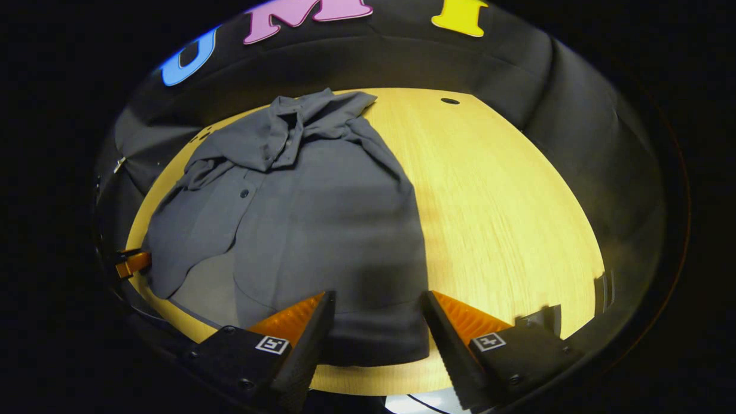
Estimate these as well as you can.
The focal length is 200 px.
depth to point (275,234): 19.4 cm
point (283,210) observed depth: 21.7 cm
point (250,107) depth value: 53.3 cm
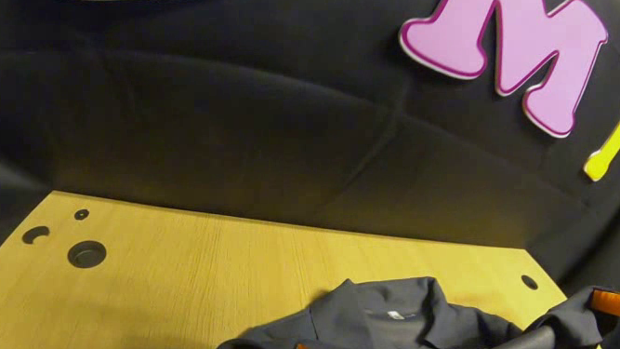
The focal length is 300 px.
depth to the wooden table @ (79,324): 19.6 cm
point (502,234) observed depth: 53.6 cm
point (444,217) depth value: 47.1 cm
